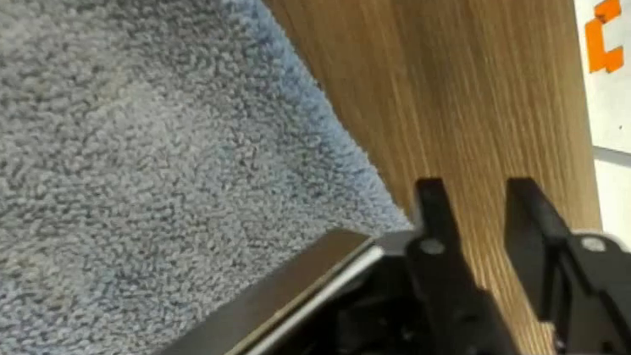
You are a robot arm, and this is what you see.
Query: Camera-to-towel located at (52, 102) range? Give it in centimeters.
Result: 17
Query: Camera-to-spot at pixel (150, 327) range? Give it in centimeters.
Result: 20
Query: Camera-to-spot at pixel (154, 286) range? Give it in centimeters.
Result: 19
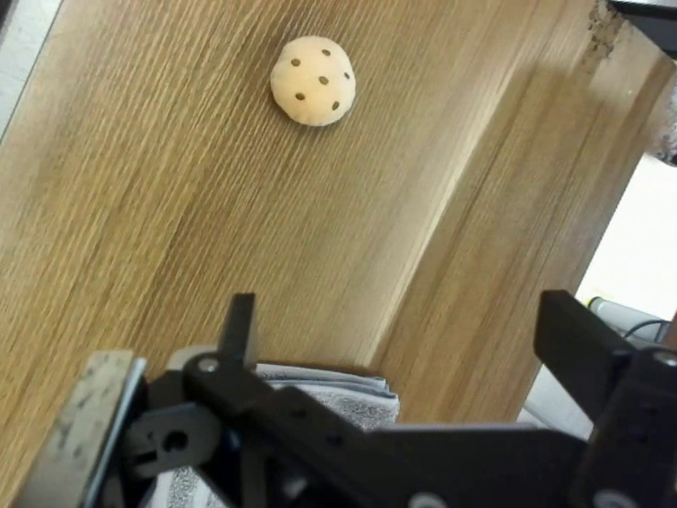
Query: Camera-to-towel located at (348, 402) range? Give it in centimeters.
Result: 39
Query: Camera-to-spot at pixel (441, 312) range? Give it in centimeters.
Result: 42
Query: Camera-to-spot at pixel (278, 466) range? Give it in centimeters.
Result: 9
